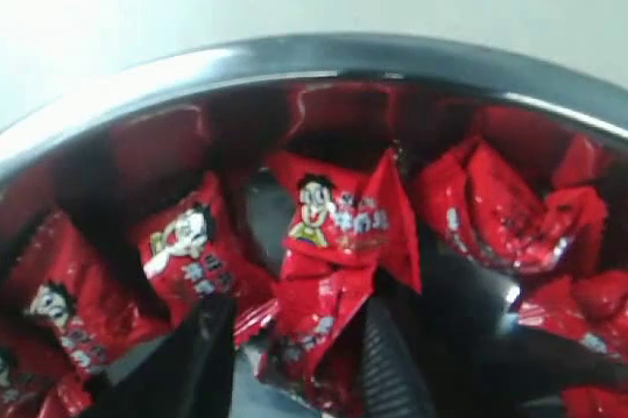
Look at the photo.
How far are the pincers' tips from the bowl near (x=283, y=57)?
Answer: About 6 centimeters.
